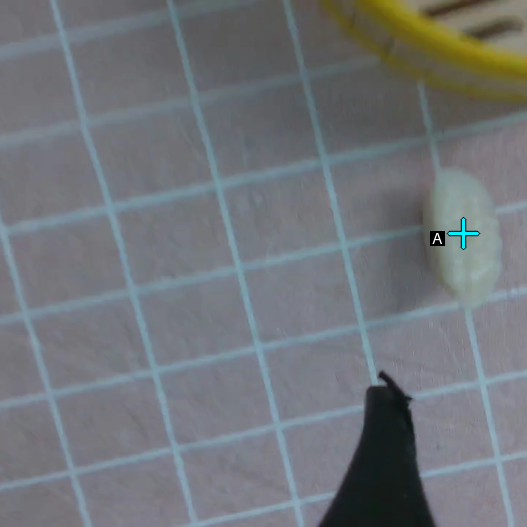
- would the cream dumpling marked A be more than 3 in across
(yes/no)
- No.
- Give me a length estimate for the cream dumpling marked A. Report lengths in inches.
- The longest measurement of the cream dumpling marked A is around 2.5 in.
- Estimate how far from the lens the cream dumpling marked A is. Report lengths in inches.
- From where the picture was taken, the cream dumpling marked A is about 11.4 in away.
